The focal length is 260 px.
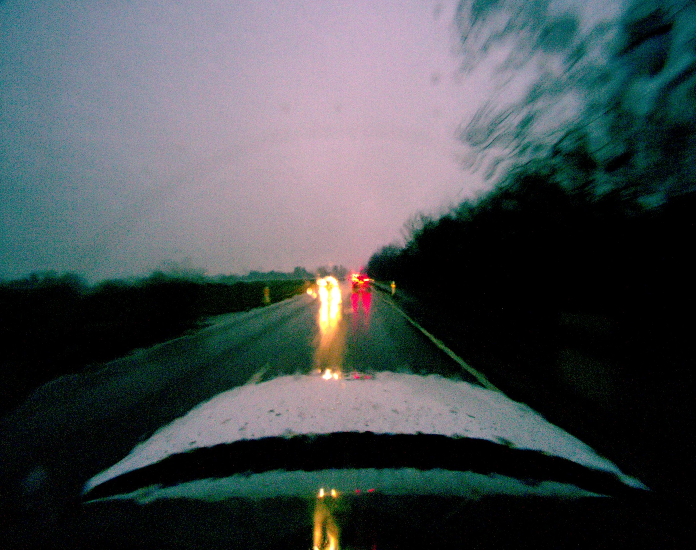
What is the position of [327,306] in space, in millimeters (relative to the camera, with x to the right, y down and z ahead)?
(-1274, 1692, 13390)

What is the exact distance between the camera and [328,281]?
37072 mm

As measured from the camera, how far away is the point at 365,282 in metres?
24.6

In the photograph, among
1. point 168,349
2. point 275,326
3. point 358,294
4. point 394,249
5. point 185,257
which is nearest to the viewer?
point 168,349

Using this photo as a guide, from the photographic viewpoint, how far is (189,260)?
14.4 metres

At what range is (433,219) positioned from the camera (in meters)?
19.5

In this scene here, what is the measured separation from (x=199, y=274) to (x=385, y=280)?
1249cm

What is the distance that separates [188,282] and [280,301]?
5.32 m

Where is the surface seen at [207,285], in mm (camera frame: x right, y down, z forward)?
(-8401, 708, 15001)

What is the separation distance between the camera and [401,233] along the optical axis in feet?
137

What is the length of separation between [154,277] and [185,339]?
29.0 feet

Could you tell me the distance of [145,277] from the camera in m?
13.2

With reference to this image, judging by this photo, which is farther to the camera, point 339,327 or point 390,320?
point 390,320

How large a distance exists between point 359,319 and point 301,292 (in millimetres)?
19387

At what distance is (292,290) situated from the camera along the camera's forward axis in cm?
2781

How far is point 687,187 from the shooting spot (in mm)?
10216

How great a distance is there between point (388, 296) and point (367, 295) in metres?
5.11

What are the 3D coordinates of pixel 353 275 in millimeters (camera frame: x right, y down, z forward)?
(55, 157, 24739)

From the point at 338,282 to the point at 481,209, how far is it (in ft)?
85.1

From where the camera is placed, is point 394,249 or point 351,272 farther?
point 394,249

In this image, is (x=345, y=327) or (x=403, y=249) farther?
(x=403, y=249)

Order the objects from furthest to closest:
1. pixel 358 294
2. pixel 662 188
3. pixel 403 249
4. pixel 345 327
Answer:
pixel 403 249, pixel 358 294, pixel 662 188, pixel 345 327

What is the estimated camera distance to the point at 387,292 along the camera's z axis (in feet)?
66.2
